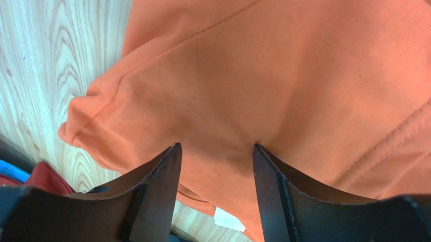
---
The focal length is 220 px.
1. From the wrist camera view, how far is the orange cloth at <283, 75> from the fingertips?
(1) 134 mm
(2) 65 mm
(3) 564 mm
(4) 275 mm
2
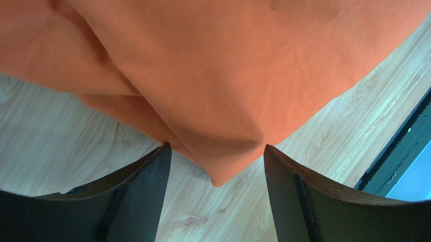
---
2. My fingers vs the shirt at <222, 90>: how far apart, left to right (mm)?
3 mm to the right
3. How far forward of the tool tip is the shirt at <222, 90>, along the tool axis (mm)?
10 mm
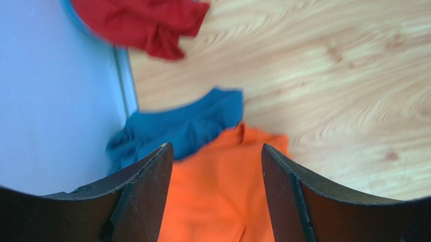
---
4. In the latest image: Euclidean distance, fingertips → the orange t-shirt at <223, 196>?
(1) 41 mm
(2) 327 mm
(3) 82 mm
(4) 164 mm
4
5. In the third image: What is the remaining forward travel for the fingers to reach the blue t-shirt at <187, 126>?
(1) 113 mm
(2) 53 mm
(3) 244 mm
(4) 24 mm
1
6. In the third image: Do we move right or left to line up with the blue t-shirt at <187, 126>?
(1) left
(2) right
1
